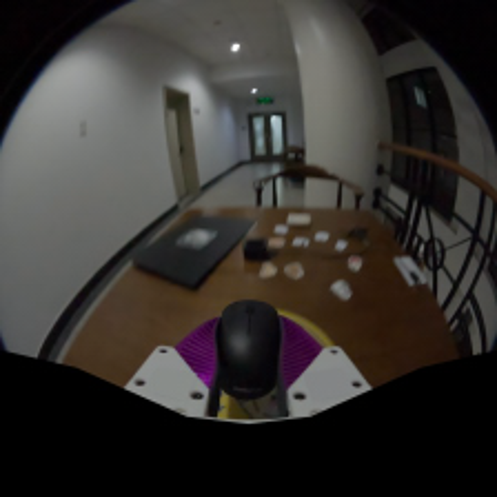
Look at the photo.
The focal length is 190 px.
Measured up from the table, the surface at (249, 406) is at 0cm.
